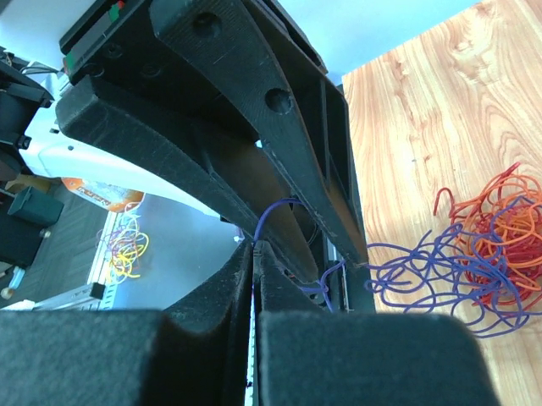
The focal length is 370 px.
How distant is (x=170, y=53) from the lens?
0.118 meters

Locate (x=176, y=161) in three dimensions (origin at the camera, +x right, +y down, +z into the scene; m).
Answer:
(-0.034, -0.015, 0.133)

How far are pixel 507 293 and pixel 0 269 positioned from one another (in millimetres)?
4786

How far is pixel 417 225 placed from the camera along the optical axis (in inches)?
15.29

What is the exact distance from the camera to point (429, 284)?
1.153ft

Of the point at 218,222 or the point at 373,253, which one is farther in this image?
the point at 218,222

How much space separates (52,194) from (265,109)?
4.376 metres

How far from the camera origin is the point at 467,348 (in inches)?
1.25

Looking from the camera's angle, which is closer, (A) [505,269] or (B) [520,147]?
(A) [505,269]

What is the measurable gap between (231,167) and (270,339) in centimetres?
12.3

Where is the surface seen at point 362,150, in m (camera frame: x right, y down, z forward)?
(0.121, -0.069, 0.485)

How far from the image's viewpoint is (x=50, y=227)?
3.545 metres

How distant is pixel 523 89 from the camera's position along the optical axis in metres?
0.385

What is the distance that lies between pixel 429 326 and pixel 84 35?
13.0cm

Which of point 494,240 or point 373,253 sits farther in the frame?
point 373,253

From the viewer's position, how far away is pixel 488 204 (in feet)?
1.156

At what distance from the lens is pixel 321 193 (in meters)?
0.138
